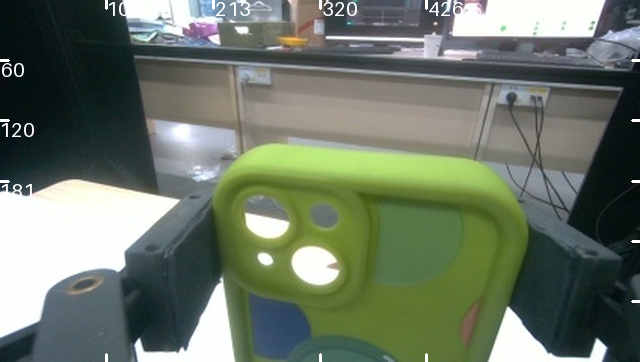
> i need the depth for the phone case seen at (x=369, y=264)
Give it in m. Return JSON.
{"answer_m": 0.084}
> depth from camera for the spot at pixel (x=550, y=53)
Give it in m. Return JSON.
{"answer_m": 1.515}
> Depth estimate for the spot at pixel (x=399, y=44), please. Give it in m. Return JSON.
{"answer_m": 1.758}
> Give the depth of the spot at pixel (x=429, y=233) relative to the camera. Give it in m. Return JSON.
{"answer_m": 0.080}
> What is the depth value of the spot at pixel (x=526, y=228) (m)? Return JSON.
{"answer_m": 0.076}
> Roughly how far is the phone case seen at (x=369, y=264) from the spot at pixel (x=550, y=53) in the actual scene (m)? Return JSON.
{"answer_m": 1.889}
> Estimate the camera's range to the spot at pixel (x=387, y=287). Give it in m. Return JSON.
{"answer_m": 0.085}
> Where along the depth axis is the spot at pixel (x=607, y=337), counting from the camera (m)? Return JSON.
{"answer_m": 0.067}
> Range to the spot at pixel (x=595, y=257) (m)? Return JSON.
{"answer_m": 0.066}
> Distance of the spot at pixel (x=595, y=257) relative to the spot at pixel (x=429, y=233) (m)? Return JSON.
{"answer_m": 0.033}
